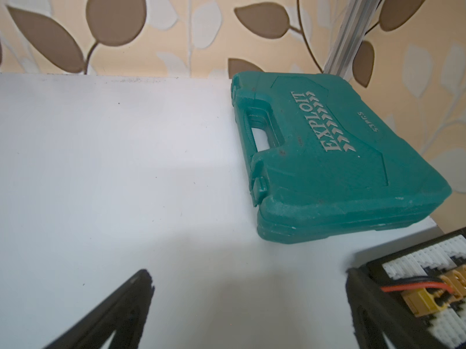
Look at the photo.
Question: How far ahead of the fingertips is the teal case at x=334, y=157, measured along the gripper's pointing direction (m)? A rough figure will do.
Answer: 0.12 meters.

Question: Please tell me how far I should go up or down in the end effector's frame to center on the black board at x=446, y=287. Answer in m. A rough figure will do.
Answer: 0.05 meters down.

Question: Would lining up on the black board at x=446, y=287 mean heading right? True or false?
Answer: True.

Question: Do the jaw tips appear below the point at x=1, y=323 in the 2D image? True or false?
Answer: False.

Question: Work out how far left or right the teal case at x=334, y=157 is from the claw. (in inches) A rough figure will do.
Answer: 4 inches right.

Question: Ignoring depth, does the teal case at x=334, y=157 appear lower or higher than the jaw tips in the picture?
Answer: Higher.

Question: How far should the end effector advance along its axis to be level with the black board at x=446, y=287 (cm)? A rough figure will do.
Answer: 4 centimeters.

